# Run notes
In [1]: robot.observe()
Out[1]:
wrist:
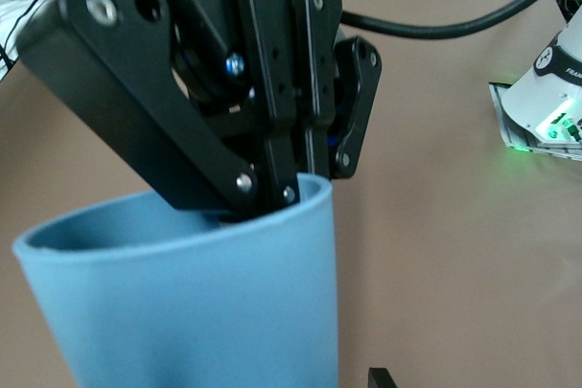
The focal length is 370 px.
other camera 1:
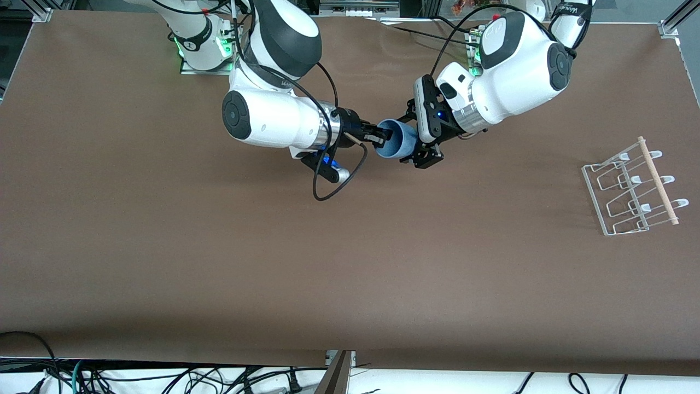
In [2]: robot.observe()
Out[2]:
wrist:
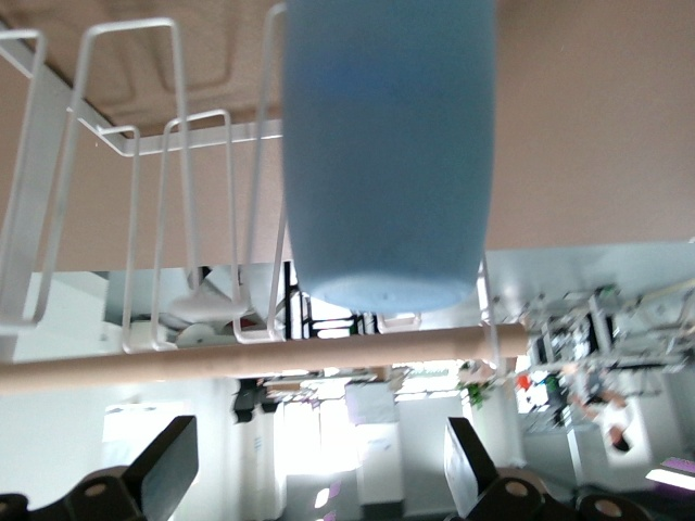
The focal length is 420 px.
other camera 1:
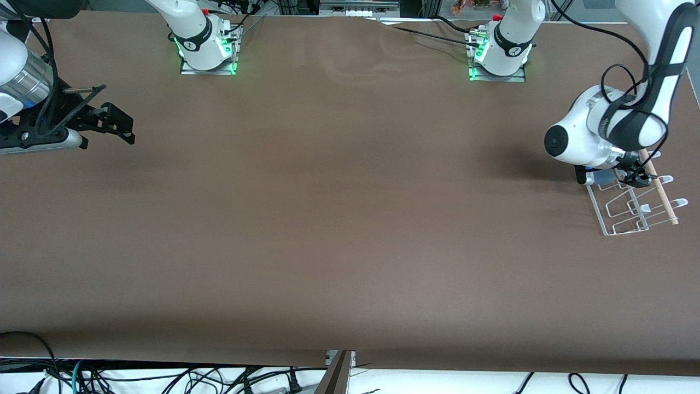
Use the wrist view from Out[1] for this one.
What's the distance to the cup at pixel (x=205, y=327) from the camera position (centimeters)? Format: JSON {"answer_cm": 9.1}
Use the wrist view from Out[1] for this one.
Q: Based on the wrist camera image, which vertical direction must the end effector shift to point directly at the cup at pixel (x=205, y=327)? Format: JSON {"answer": "up"}
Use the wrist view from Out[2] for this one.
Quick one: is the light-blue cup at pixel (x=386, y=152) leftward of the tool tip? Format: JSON {"answer": false}
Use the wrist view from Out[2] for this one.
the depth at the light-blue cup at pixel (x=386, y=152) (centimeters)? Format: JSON {"answer_cm": 12.9}
